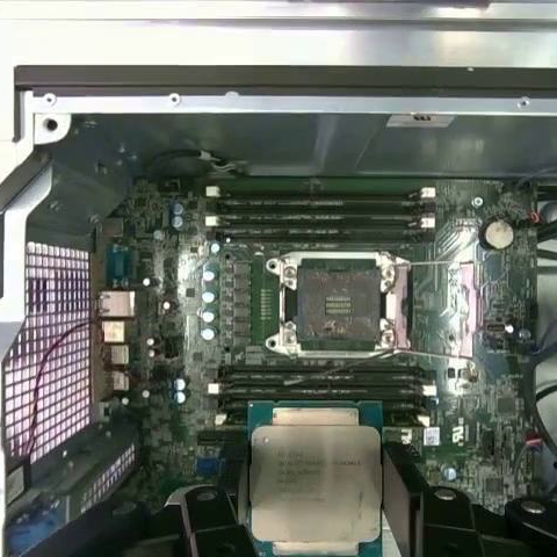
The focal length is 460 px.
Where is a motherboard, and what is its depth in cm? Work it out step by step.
Position in the image: (302, 290)
Edge pixels: (103, 341), (530, 345)
Size in pixels = √((530 - 103)² + (345 - 341)²) = 427 px
Real size ≈ 29.9 cm
Depth = focal length × real size / size in pixels = 460 × 29.9 / 427 = 32.2 cm
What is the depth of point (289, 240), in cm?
33.0
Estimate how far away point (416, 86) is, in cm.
18.0
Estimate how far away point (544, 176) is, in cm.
32.3
